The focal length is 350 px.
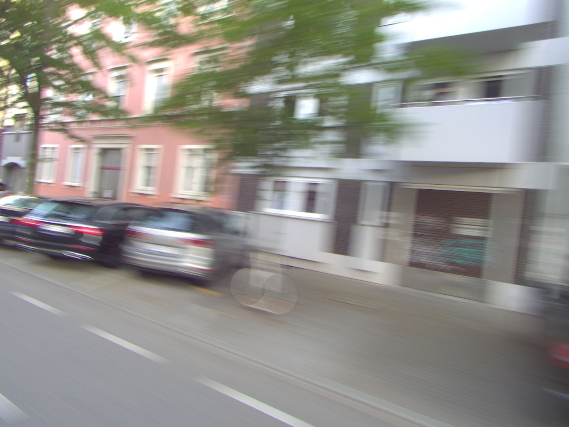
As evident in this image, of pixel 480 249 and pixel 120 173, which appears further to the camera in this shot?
pixel 120 173

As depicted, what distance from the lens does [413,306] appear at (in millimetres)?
7755

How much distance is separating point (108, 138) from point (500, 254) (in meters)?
16.5

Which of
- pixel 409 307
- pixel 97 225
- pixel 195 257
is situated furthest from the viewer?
pixel 409 307

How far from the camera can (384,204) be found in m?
10.0

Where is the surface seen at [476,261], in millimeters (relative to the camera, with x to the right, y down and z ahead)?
(4811, 1150, 8914)

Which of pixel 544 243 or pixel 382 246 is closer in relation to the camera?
pixel 544 243

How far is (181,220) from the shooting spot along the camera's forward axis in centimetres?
675

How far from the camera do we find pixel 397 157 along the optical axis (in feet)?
28.4

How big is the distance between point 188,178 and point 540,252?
474 inches

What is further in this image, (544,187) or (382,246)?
(382,246)

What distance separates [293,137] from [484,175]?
5800mm

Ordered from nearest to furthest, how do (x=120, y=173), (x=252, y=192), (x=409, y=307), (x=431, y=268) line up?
(x=409, y=307) < (x=431, y=268) < (x=252, y=192) < (x=120, y=173)

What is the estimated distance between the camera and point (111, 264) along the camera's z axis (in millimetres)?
7494

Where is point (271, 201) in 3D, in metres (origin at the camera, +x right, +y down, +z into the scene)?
(-0.23, -0.20, 6.43)

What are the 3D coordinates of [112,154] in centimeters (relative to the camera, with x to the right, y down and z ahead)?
(-897, -293, 1810)

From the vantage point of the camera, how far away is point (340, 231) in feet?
34.9

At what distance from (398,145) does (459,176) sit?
476 centimetres

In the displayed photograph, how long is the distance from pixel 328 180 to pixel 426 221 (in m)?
3.10

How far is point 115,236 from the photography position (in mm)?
7306

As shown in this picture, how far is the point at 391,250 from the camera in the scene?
987cm

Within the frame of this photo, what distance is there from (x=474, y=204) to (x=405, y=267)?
232cm

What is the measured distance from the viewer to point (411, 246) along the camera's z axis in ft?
31.8
